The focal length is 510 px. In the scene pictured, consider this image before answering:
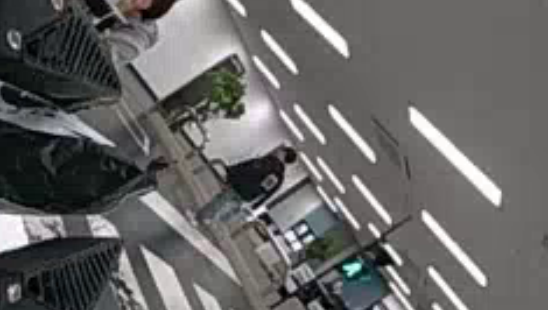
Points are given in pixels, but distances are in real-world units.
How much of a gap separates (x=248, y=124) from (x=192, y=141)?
94.1 centimetres

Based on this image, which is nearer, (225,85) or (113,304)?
(113,304)

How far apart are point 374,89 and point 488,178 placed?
1.604 m

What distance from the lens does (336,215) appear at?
28.647ft

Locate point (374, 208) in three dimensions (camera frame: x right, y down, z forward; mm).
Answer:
(1593, 850, 7978)

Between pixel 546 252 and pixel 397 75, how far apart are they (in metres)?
1.989

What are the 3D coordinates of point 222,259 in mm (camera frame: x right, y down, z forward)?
(-699, 1446, 6974)

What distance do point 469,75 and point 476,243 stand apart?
258.7 cm

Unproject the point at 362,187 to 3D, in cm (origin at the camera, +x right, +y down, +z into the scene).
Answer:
(138.2, 50.8, 784.0)

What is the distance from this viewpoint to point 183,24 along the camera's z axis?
807.7cm

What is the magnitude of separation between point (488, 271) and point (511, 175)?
2194mm

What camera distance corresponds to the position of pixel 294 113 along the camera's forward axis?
26.637 feet

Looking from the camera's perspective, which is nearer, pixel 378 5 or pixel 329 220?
pixel 378 5

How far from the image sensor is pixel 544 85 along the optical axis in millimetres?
2904

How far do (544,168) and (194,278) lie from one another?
10.354 feet

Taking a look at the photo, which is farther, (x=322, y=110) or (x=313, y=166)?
(x=313, y=166)

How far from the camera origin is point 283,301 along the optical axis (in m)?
7.116

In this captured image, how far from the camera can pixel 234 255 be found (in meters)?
7.477

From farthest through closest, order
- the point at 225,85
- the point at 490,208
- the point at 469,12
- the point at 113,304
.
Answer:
the point at 225,85, the point at 490,208, the point at 469,12, the point at 113,304

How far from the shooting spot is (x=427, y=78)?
163.80 inches

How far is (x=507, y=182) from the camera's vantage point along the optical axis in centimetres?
405.3

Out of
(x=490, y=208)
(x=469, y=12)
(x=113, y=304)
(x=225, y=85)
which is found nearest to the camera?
(x=113, y=304)

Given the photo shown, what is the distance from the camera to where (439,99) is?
166.33 inches
